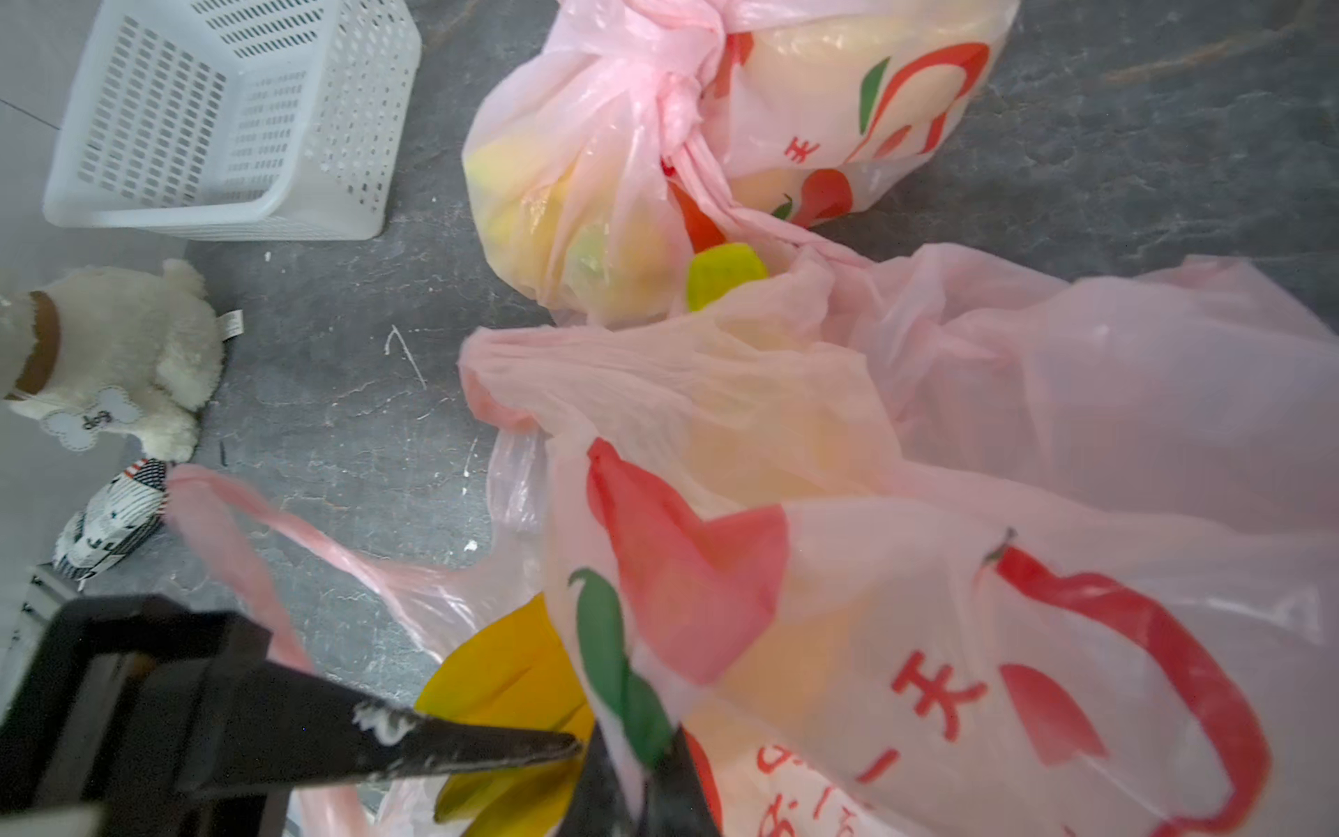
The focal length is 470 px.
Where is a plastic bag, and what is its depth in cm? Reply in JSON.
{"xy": [671, 102], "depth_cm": 18.9}
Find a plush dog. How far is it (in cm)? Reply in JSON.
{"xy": [109, 329], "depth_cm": 39.9}
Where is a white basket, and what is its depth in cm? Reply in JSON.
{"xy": [234, 114], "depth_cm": 52.0}
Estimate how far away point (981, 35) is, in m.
0.169
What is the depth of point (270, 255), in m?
0.472
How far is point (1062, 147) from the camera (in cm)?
25.9
